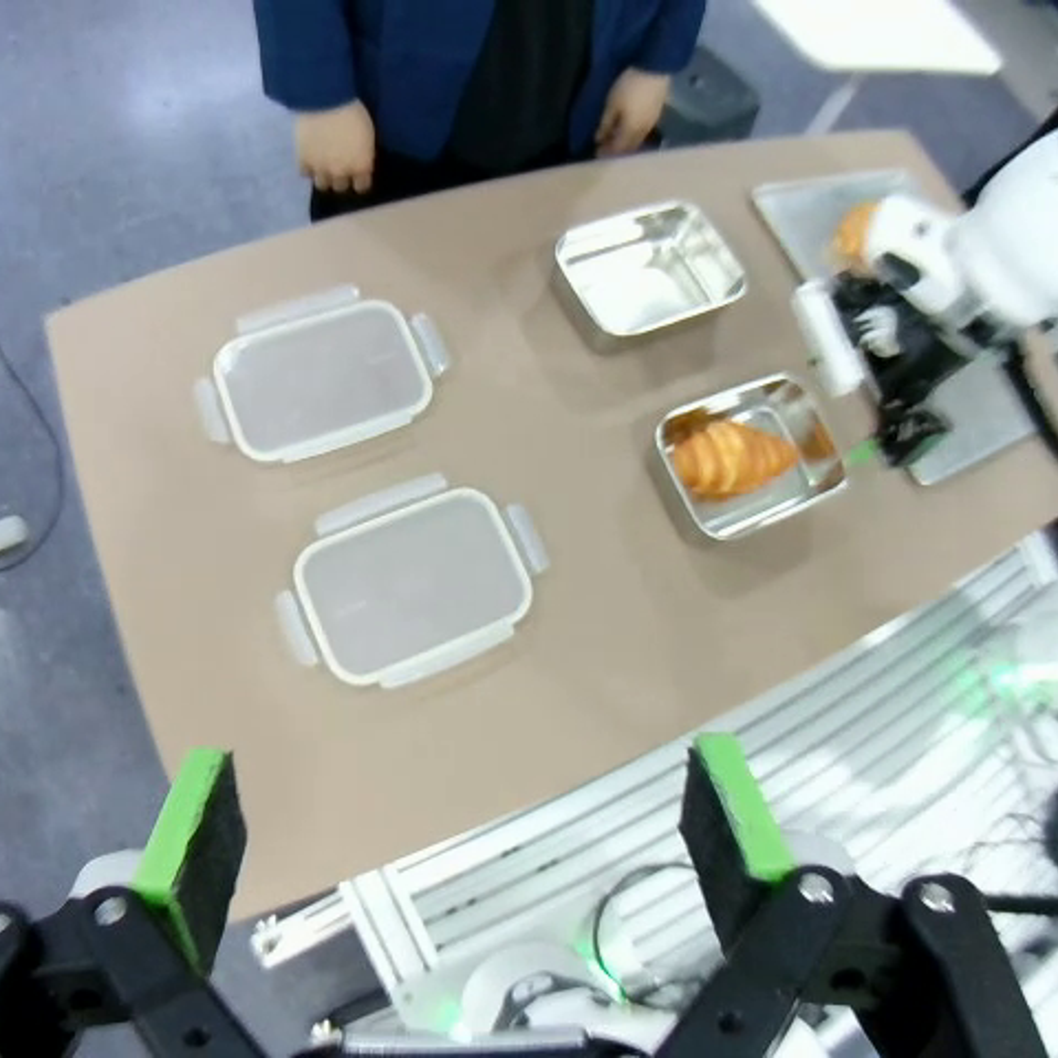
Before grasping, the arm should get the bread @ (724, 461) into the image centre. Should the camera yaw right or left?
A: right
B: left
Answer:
A
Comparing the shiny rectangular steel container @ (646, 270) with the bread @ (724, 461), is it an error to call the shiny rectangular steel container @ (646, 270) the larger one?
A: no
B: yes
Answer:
A
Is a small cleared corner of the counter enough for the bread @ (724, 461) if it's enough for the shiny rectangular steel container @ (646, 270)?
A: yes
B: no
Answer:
A
